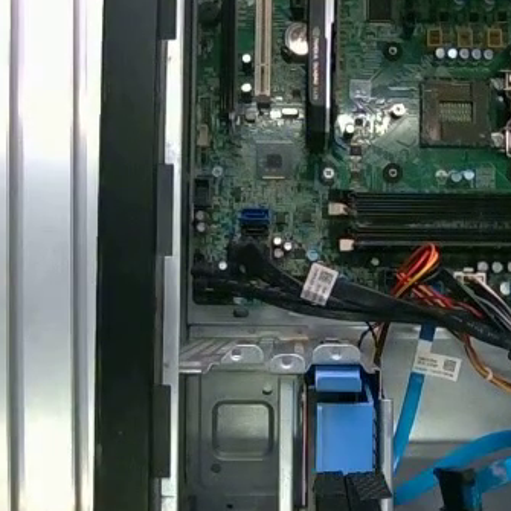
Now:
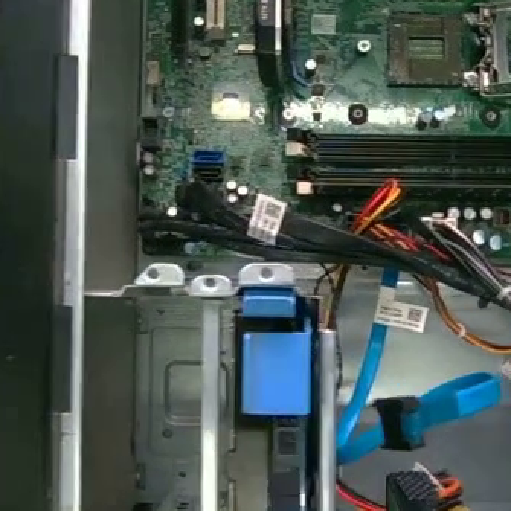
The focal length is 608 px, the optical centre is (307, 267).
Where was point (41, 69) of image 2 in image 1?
[143, 179]
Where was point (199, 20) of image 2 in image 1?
[246, 87]
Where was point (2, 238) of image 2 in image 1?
[111, 328]
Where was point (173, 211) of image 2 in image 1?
[223, 265]
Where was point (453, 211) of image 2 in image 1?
[482, 265]
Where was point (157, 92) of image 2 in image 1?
[206, 152]
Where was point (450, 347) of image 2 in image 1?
[478, 388]
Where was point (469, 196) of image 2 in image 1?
[496, 251]
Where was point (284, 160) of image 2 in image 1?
[325, 217]
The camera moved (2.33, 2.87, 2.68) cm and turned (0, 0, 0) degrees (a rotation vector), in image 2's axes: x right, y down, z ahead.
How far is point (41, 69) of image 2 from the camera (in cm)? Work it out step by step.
In image 1: (143, 179)
Lens distortion: small
Corrected for the turn = (143, 179) rotated by (0, 0, 0) degrees = (143, 179)
Disparity in y = 179 − 69 = 110 px
Pixels from centre = 179 − 267 = -88 px
Depth = (focal length × move down − pixels from centre × move ahead) ÷ disparity = (608 × 2.87 − (-88) × 2.68) ÷ 110 = (1744.96 − (-235.84)) ÷ 110 = 1980.8 ÷ 110 = 18.0 cm
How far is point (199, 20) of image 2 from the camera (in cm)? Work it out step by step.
In image 1: (246, 87)
Lens distortion: small
Corrected for the turn = (246, 87) rotated by (0, 0, 0) degrees = (246, 87)
Disparity in y = 87 − 20 = 67 px
Pixels from centre = 87 − 267 = -180 px
Depth = (focal length × move down − pixels from centre × move ahead) ÷ disparity = (608 × 2.87 − (-180) × 2.68) ÷ 67 = (1744.96 − (-482.4)) ÷ 67 = 2227.36 ÷ 67 = 33.2 cm
